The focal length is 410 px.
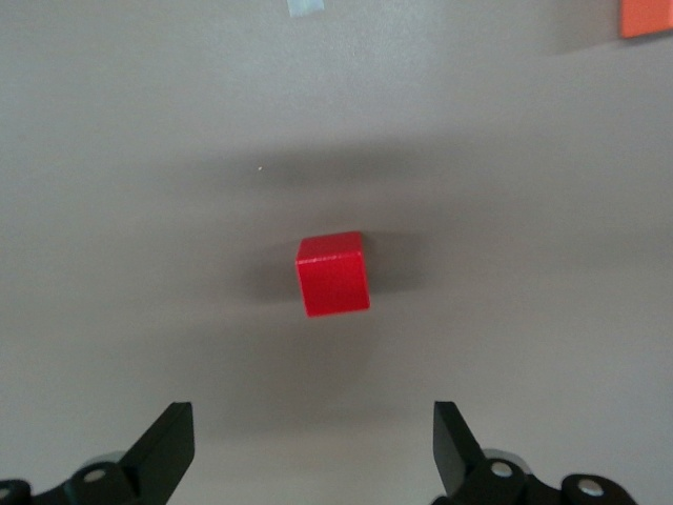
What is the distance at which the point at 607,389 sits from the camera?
400mm

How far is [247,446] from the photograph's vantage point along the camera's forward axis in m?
0.421

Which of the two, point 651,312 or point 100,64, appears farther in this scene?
point 651,312

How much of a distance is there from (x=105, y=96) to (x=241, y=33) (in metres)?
0.110

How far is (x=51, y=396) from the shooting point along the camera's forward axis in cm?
39.4

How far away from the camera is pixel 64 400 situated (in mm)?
397

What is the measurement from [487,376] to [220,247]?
276 mm

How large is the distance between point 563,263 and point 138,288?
1.209 feet

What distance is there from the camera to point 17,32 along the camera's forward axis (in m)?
0.280

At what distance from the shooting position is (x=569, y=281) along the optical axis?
356 mm

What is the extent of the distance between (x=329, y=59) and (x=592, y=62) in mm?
189

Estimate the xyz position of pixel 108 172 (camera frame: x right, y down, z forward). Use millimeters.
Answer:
(-180, -66, 315)

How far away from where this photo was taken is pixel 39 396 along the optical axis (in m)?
0.394

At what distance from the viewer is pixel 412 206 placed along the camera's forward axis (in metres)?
0.329

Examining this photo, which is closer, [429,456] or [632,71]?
[632,71]

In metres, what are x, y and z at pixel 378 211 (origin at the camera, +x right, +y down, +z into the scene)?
(0.031, -0.036, 0.331)

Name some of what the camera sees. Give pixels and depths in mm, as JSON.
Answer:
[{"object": "red block", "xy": [333, 275], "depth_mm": 298}]
